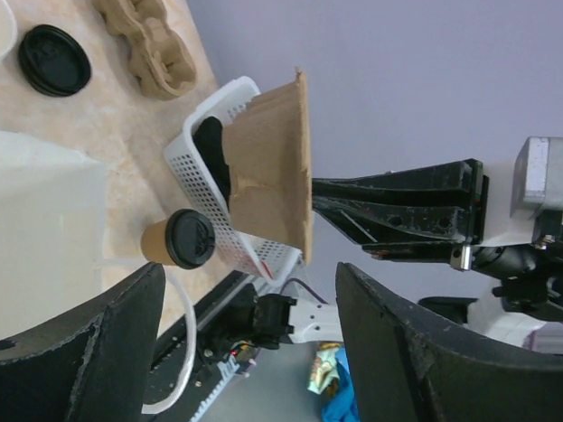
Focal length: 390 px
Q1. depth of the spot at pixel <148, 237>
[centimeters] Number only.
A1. 57.7

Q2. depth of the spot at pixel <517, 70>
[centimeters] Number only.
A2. 68.1

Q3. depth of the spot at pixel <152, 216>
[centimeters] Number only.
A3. 63.3

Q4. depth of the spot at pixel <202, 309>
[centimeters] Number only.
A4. 69.7

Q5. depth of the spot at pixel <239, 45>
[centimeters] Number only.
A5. 87.2

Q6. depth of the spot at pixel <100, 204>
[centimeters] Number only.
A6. 26.1

